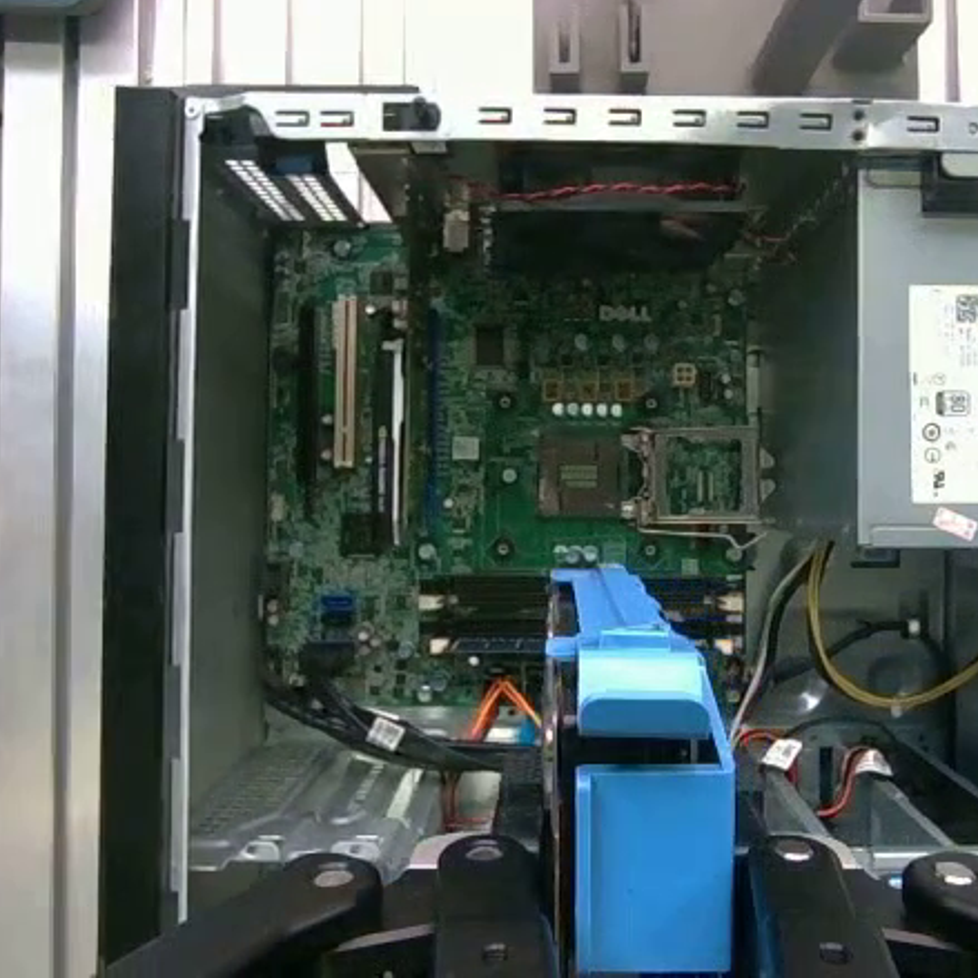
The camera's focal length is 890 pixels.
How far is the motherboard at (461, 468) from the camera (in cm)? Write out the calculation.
Real size ≈ 24.4 cm
Endpoints: (269, 463), (757, 476)
Size in the image = √((757 - 269)² + (476 - 463)²) = 488 px
Distance = focal length × real size / size in the image = 890 × 24.4 / 488 = 44.5 cm
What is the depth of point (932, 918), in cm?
10.7
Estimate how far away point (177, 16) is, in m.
0.476
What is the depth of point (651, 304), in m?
0.456
